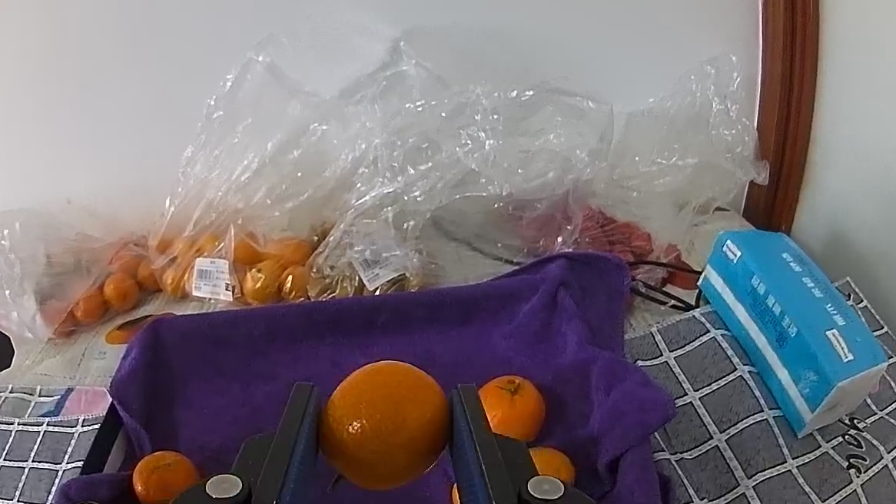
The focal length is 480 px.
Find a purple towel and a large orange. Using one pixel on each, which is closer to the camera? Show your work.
Purple towel: at (203, 383), depth ≈ 33.4 cm
Large orange: at (386, 418), depth ≈ 10.5 cm
Comparison: 10.5 < 33.4
Answer: large orange
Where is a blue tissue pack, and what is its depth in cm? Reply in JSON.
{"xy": [753, 290], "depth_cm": 25.3}
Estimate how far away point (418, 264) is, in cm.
36.7
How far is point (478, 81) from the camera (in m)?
0.421
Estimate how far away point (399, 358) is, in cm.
33.2
